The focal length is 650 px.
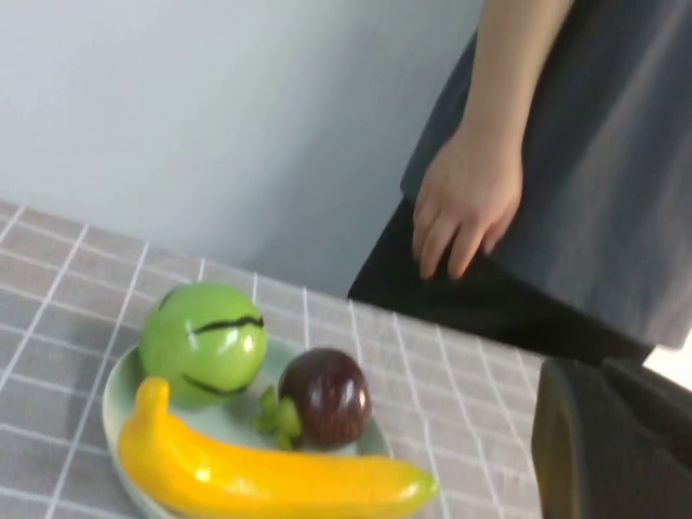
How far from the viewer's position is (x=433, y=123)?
0.663 metres

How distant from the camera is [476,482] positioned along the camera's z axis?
46.9 centimetres

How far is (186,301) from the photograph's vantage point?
0.385m

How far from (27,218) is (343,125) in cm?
36.6

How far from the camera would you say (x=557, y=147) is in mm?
581

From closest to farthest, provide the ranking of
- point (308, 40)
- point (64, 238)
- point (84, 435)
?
1. point (84, 435)
2. point (64, 238)
3. point (308, 40)

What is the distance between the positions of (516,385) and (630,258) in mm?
162

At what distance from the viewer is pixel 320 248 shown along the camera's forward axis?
0.839m

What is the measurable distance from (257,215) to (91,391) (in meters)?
0.439

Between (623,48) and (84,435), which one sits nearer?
(84,435)

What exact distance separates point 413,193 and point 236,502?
41.1 cm

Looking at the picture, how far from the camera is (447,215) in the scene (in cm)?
57.4

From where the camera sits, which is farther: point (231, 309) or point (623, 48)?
point (623, 48)

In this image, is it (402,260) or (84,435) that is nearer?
(84,435)

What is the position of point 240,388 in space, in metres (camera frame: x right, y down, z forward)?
(-0.062, 0.070, 0.401)

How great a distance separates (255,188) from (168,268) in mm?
275

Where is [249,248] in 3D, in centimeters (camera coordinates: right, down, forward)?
(-11.7, -3.3, 82.3)

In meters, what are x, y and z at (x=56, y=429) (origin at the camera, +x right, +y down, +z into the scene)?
(-0.152, 0.083, 0.353)

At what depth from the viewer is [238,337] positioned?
0.386 m

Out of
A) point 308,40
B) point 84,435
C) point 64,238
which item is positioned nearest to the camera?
point 84,435

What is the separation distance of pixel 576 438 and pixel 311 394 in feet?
1.046

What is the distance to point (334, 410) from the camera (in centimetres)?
39.7

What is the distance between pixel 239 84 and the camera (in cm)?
68.9
